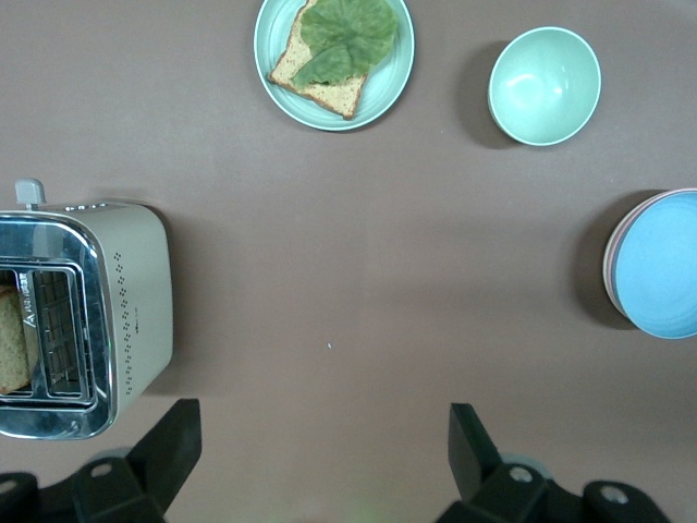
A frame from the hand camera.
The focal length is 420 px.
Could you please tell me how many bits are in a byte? Eight bits
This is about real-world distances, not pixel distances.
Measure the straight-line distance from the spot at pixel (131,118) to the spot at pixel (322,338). Roughly 39.8 centimetres
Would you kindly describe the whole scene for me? Several kitchen items sit on a plain greyish surface seen from above, including a toaster on the left, an empty mint-green bowl and a stack of dishes with a blue one on top. A plate near the top holds bread and a green leaf. Two dark gripper fingers reach in from the bottom edge.
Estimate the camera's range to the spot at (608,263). Roughly 57.0 centimetres
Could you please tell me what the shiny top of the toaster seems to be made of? It seems to be made of polished metal.
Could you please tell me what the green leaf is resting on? The green leaf is on a slice of bread.
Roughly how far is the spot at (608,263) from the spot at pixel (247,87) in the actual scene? Roughly 53.7 centimetres
